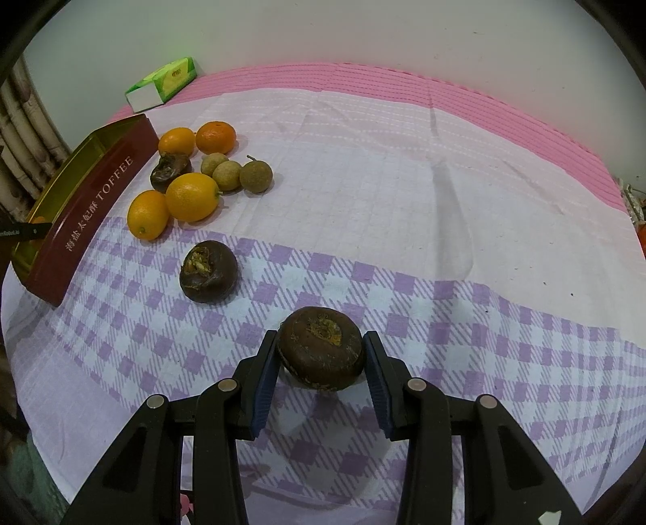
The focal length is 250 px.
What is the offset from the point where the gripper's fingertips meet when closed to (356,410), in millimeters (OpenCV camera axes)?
(16, 32, -18)

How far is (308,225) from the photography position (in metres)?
0.163

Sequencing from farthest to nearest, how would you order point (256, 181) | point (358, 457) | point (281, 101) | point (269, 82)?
point (269, 82)
point (281, 101)
point (256, 181)
point (358, 457)

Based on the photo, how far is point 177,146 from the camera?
19.1 cm

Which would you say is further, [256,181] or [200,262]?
[256,181]

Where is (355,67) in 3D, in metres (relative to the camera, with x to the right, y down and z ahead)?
(0.058, -0.350, 0.312)

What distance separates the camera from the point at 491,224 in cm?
16.2

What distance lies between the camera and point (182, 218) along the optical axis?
157mm

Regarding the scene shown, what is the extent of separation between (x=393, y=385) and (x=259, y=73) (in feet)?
1.574

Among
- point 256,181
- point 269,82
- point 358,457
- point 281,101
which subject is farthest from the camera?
point 269,82

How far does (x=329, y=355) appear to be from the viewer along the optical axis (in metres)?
0.087

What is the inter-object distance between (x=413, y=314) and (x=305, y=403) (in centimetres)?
7.6

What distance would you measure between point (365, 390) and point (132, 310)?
6.26 inches

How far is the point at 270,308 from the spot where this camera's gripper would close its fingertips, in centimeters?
3.5

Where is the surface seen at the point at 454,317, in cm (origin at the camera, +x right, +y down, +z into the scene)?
(7.6, 2.5, 12.7)

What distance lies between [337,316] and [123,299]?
15.7 cm

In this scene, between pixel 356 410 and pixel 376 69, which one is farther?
pixel 376 69

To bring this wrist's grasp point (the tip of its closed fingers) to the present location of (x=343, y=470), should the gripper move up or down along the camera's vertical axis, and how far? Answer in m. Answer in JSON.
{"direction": "down", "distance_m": 0.062}

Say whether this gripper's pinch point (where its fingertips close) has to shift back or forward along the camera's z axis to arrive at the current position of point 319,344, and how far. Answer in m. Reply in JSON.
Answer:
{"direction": "back", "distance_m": 0.039}

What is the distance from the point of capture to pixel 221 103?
27.1 centimetres

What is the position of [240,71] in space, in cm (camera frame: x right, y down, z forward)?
(-15.6, -38.6, 34.1)

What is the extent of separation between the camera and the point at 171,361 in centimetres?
12.1

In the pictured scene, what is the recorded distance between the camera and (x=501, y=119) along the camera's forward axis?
0.255m

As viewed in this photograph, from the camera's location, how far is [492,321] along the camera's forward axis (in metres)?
0.124

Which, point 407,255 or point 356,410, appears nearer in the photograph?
point 356,410

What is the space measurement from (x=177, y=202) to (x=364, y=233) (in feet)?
0.430

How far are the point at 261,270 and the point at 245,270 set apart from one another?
0.034 ft
